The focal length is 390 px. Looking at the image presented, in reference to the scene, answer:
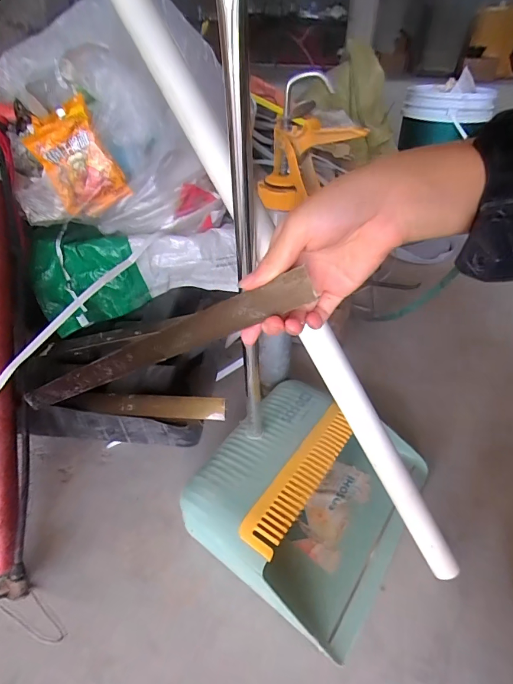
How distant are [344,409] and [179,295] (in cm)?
37.2

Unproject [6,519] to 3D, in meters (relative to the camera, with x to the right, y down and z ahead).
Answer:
(-0.287, 0.203, 0.448)

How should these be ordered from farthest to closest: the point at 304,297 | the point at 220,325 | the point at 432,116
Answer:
the point at 432,116
the point at 220,325
the point at 304,297

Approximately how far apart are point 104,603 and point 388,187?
20.53 inches

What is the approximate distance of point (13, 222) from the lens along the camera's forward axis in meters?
0.537

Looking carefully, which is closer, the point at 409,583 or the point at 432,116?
the point at 409,583

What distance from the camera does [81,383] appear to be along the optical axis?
410 mm

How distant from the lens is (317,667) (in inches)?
16.04

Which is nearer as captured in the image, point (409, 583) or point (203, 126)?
point (203, 126)

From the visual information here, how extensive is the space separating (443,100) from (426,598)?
1442 millimetres

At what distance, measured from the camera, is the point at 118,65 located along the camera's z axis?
50.4 cm

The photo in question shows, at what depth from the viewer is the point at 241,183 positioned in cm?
31.9

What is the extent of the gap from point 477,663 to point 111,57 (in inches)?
32.71

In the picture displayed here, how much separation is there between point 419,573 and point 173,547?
30.7 centimetres

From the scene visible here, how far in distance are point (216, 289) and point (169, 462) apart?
11.41 inches

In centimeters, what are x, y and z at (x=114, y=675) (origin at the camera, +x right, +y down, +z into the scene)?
(-14.8, 34.6, 40.6)

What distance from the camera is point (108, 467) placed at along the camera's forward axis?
595 mm

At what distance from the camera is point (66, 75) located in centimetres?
57.3

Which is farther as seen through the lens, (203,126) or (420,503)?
(420,503)

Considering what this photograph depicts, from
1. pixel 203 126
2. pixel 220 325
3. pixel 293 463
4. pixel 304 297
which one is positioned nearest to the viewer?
pixel 304 297

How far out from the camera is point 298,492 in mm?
466

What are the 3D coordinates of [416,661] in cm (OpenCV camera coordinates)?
(17.0, 34.0, 41.5)

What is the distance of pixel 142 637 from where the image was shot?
432 mm
